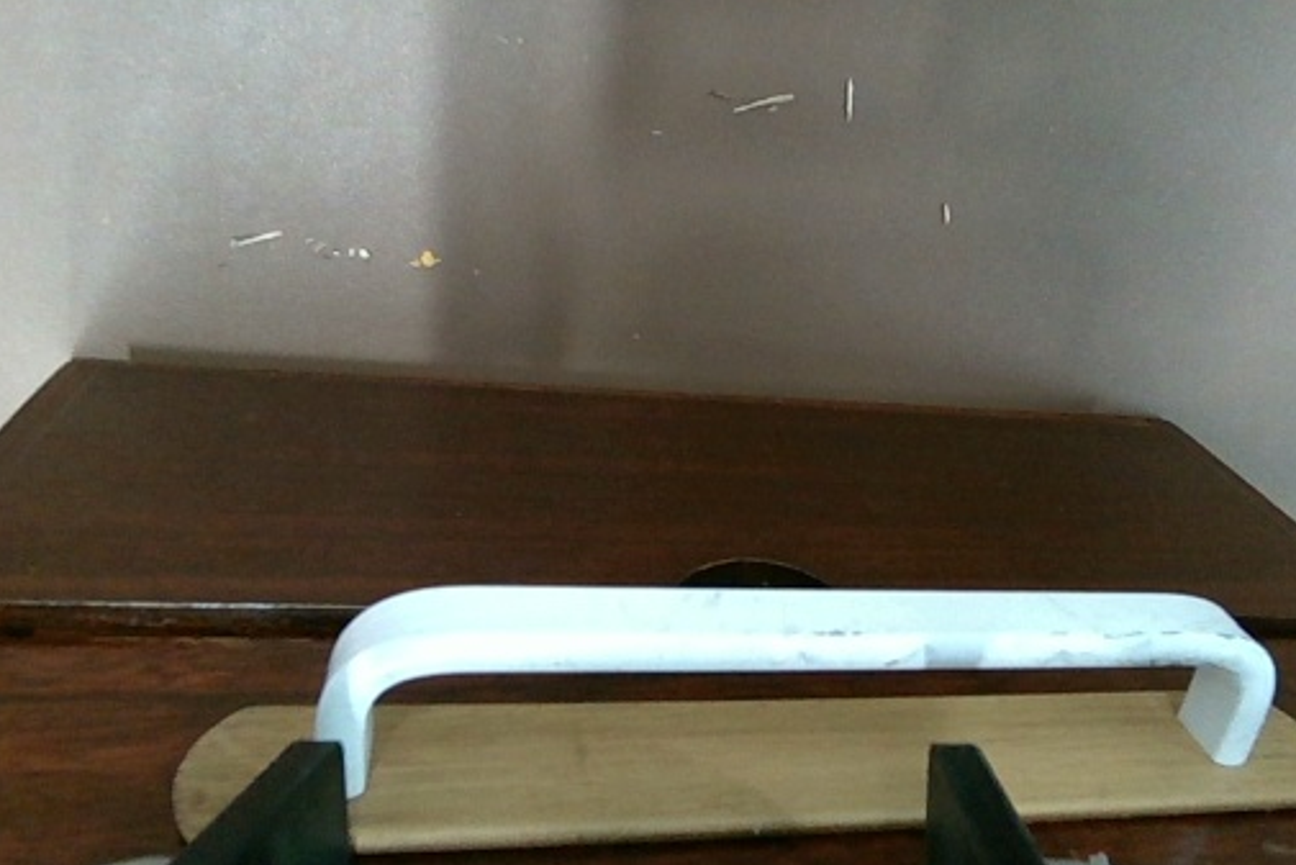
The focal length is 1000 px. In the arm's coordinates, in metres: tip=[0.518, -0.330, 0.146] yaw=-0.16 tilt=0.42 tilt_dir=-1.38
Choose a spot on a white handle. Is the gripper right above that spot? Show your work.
White handle: pixel (794, 637)
Spot straight below the gripper: (635, 769)
Gap right in the picture: about 0.025 m
Gap up in the picture: about 0.025 m
Picture right, in the arm's axes = (cos(yaw), sin(yaw)) = (cos(-0.16), sin(-0.16)) = (0.987, -0.159)
Picture up, in the arm's axes = (-sin(yaw), cos(yaw)) = (0.159, 0.987)
Move = gap right * picture right + gap up * picture up = 0.025 * (0.987, -0.159) + 0.025 * (0.159, 0.987) = (0.029, 0.021) m
Target = tip + move = (0.518, -0.330) + (0.029, 0.021) = (0.547, -0.309) m
Length of the move = sqrt(0.029^2 + 0.021^2) = 0.036 m
Lined up (within 0.02 m)? 0.036 >= 0.02, so no
